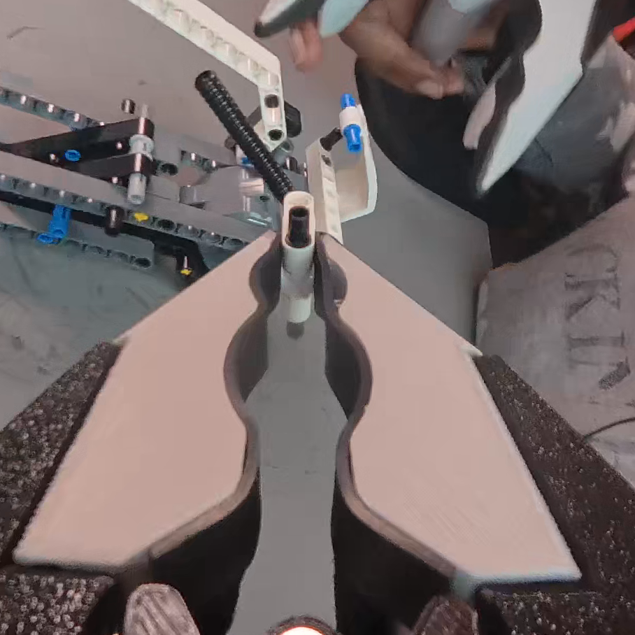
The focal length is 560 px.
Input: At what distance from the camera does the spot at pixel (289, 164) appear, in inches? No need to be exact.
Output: Estimated at 8 inches.
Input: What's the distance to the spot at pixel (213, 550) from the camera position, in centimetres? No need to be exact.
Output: It's 7 centimetres away.
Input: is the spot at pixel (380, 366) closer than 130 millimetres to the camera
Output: yes
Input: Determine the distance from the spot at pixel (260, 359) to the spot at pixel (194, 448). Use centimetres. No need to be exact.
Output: It's about 3 centimetres.
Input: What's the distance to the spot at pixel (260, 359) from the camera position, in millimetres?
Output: 109 millimetres from the camera.
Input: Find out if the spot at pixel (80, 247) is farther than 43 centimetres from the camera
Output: no
